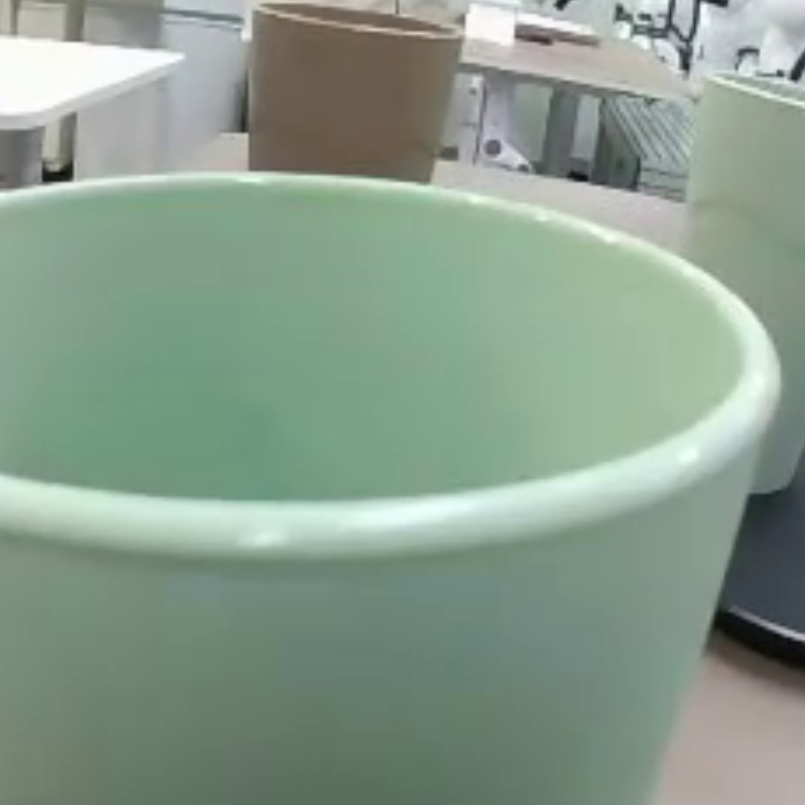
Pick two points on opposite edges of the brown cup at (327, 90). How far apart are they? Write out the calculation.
Actual size ≈ 7.9 cm
Opposite edges: (252, 85), (451, 99)
Apparent size = √((451 − 252)² + (99 − 85)²) = 199 px
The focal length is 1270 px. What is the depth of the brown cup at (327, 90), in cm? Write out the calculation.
Distance = focal length × actual size ÷ apparent size = 1270 × 7.9 ÷ 199 = 50.4 cm
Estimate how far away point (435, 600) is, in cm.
6.4
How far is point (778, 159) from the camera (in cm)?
42.4
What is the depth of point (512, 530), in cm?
6.4
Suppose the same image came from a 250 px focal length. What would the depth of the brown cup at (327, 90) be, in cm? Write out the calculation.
Distance = focal length × actual size ÷ apparent size = 250 × 7.9 ÷ 199 = 9.9 cm
